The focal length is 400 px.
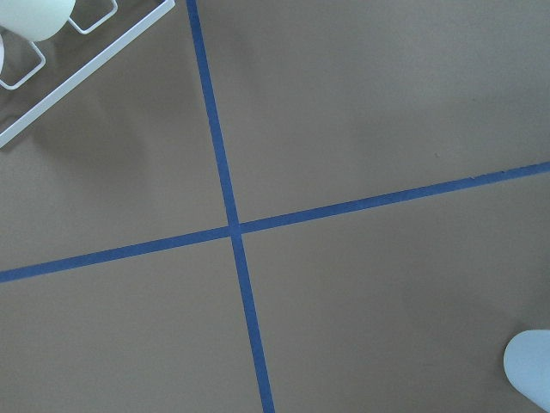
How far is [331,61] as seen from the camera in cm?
40.1

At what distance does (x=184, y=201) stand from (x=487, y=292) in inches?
11.63

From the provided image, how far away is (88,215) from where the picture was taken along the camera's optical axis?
1.214 ft

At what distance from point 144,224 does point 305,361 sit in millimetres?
192

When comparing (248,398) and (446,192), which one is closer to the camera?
(248,398)

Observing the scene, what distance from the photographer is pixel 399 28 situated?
0.41 metres

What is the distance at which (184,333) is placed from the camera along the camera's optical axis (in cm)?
35.8

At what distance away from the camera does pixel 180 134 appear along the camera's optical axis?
1.260ft

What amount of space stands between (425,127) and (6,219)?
1.334ft

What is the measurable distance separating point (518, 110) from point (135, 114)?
1.245 feet

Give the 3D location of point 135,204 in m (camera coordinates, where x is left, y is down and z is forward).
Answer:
(0.131, -0.004, 0.373)

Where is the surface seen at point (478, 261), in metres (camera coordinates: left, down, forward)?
(-0.191, 0.050, 0.376)

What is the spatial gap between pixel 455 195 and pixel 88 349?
366 millimetres

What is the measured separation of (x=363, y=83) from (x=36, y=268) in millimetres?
354

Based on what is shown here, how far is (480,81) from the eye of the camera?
0.40 metres

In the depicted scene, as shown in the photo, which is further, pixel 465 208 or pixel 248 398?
pixel 465 208

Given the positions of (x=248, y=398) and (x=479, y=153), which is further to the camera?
(x=479, y=153)

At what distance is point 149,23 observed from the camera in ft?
1.30

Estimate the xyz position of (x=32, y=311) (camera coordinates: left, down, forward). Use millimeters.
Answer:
(217, 91, 356)

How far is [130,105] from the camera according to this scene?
1.268ft

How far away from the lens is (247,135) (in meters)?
0.39
